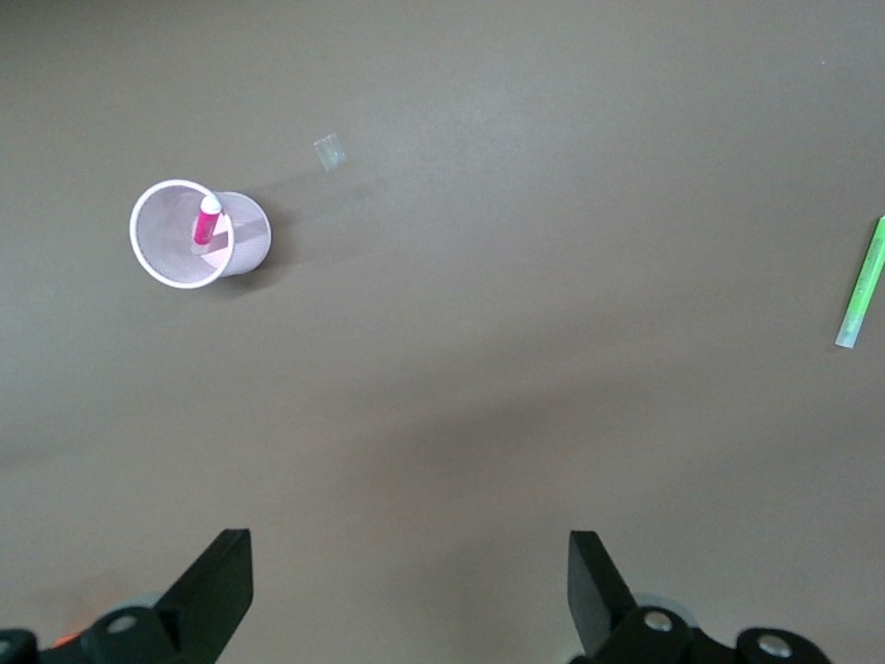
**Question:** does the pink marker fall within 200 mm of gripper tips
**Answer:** Nope

